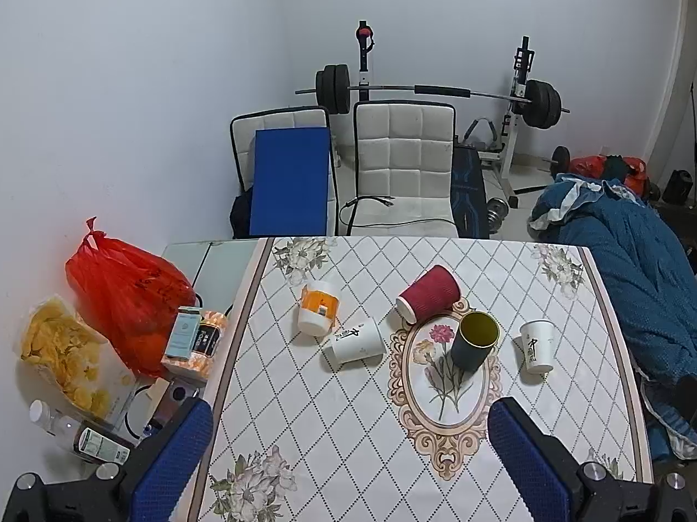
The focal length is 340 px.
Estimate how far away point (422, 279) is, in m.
0.66
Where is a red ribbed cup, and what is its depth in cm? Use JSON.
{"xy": [433, 293], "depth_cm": 63.8}
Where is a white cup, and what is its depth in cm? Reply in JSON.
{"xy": [537, 335], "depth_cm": 57.1}
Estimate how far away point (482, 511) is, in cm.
44.6
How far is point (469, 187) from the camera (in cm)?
187.5
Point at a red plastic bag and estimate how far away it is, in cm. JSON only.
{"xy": [130, 293], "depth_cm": 57.5}
